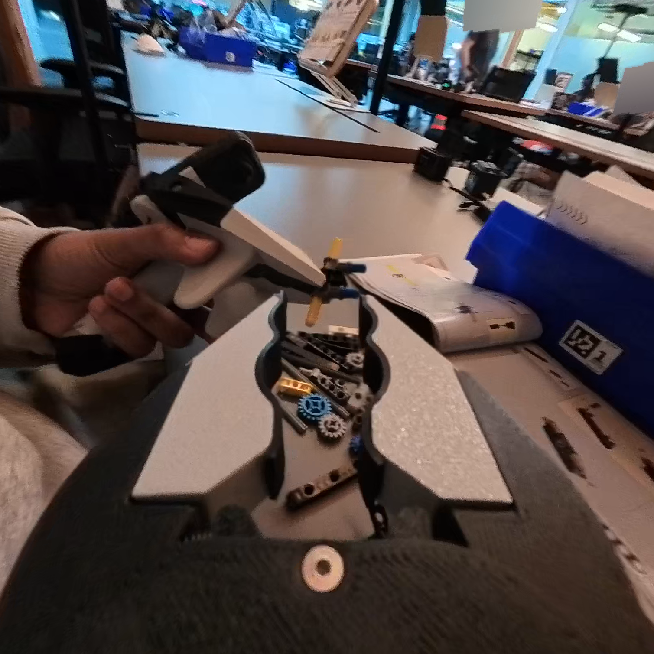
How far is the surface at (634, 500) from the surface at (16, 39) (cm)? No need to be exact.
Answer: 202
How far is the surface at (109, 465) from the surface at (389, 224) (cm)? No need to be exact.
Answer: 50
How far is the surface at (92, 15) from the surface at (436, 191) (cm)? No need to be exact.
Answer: 250
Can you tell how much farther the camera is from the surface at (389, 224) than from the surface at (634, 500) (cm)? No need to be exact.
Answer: 30
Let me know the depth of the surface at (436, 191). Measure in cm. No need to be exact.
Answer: 70
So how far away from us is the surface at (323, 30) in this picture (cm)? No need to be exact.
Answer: 116
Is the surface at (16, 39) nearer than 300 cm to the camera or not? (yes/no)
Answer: yes
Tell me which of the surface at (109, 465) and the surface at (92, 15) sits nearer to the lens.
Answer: surface at (109, 465)
